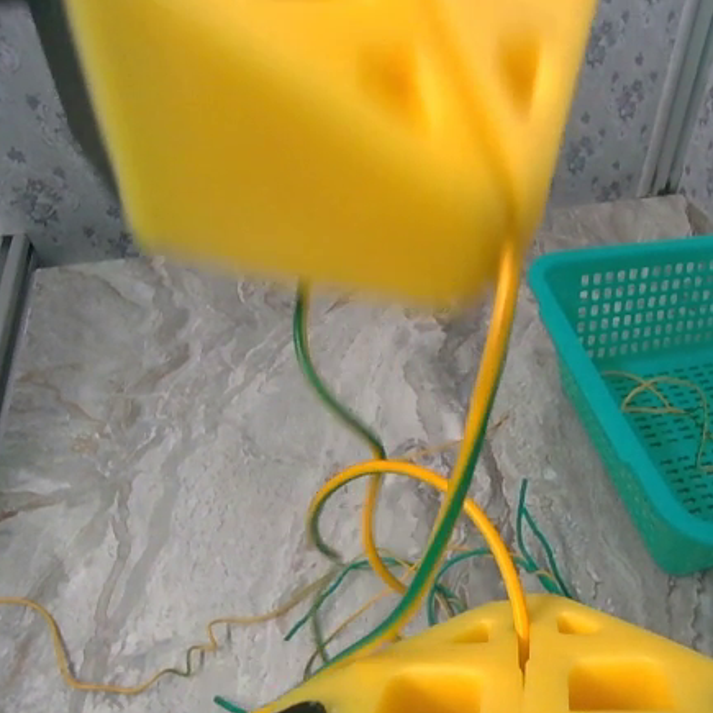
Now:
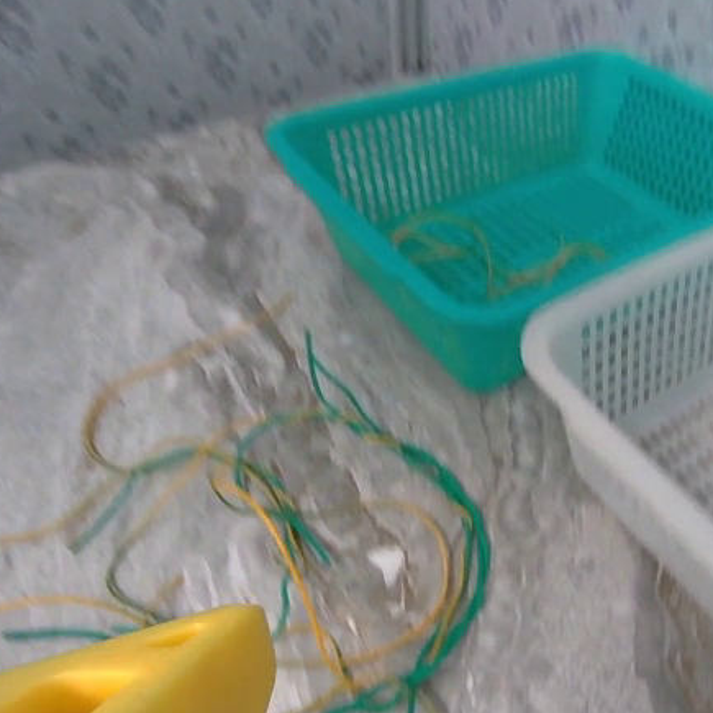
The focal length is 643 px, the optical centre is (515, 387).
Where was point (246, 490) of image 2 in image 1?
[434, 614]
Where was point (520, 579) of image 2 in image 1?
out of view
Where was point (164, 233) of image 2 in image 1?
[411, 322]
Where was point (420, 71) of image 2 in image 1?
[666, 191]
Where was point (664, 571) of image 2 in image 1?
out of view
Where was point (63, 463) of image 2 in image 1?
[289, 536]
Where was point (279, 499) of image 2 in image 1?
hidden
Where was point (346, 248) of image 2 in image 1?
[573, 388]
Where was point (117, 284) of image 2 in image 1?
[364, 366]
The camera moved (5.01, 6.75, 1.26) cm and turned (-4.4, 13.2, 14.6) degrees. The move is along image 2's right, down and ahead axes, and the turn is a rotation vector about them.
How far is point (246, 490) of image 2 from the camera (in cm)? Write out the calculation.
Match in image 1: (434, 614)
Lens distortion: small
Corrected for the turn = (434, 614) rotated by (4.4, -13.2, -14.6) degrees = (339, 601)
Shift in y = 601 − 490 = 111 px
Pixels from centre = 601 − 387 = 214 px
Depth = (focal length × move down − pixels from centre × move ahead) / shift = (643 × 6.75 − 214 × 1.26) / 111 = (4340.25 − 269.64) / 111 = 4070.61 / 111 = 36.7 cm
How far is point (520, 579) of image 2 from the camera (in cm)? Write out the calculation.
Match in image 1: out of view, so can't triangulate
Depth ≈ 34.3 cm
